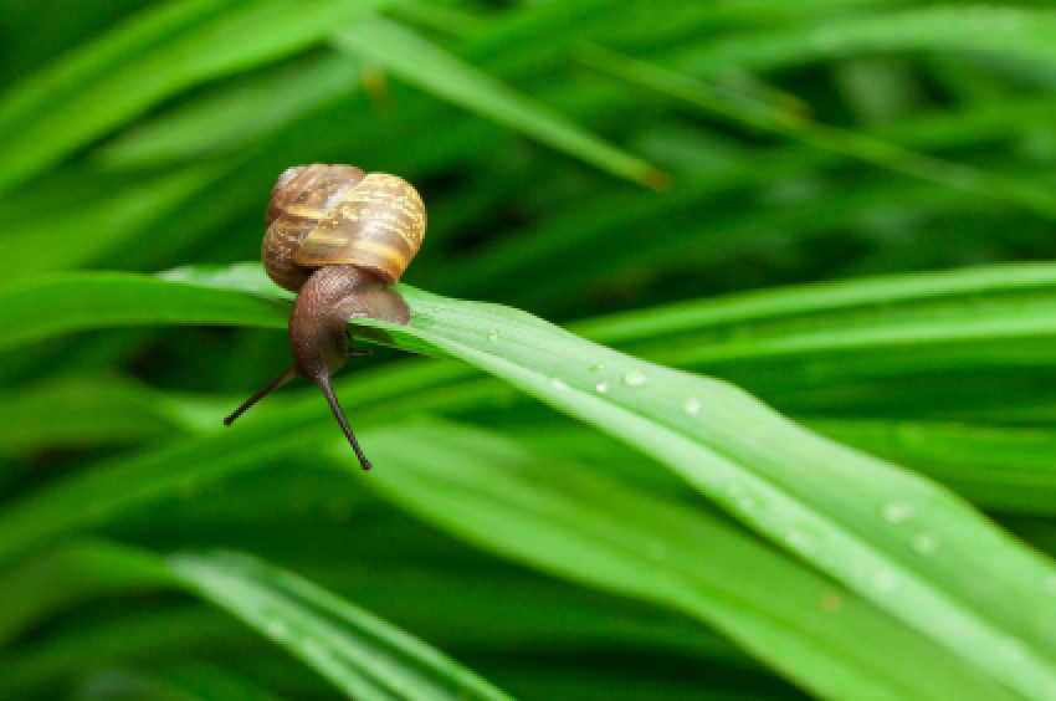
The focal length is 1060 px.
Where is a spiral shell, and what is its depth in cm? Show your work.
Pixel: (341, 223)
Edges: (267, 229), (424, 216)
Apparent span = sqrt((424 - 267)^2 + (229 - 216)^2) = 158 px
Physical span: about 2.1 cm
Depth = focal length * physical span / apparent span = 1060 * 2.1 / 158 = 14.1 cm
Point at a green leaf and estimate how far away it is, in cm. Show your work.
Pixel: (487, 96)
Edges: (348, 29), (666, 183)
Apparent span = sqrt((666 - 348)^2 + (183 - 29)^2) = 353 px
Physical span: about 5.7 cm
Depth = focal length * physical span / apparent span = 1060 * 5.7 / 353 = 17.1 cm
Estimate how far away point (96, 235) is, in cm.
18.2
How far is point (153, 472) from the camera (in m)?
0.151
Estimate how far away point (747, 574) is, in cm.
14.1
